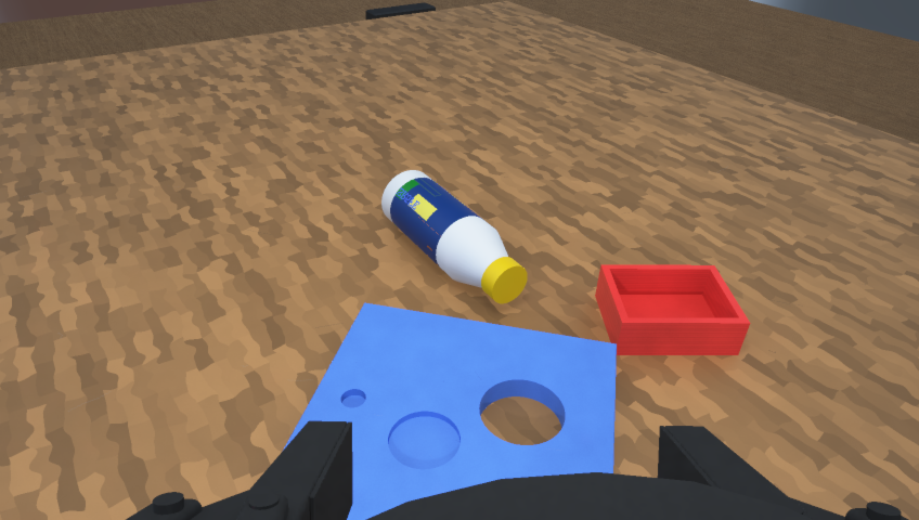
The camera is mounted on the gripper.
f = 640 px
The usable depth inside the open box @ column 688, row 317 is 23 mm.
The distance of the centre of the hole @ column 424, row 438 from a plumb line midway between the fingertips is 131 mm.
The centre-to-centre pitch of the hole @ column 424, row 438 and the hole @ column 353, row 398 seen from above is 49 mm.
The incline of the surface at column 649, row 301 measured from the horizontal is 0°.
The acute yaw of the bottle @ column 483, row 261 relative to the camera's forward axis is 34°.
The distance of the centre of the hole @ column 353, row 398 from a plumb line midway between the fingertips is 169 mm.
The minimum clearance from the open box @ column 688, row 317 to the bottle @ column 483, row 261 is 53 mm.
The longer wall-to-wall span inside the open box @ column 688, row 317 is 71 mm.
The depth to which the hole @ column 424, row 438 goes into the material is 4 mm.
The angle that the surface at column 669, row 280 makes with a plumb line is 0°.
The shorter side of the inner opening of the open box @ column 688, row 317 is 53 mm.
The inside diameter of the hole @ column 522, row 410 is 48 mm.
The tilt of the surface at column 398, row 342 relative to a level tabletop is 0°.
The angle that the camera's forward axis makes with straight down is 55°.
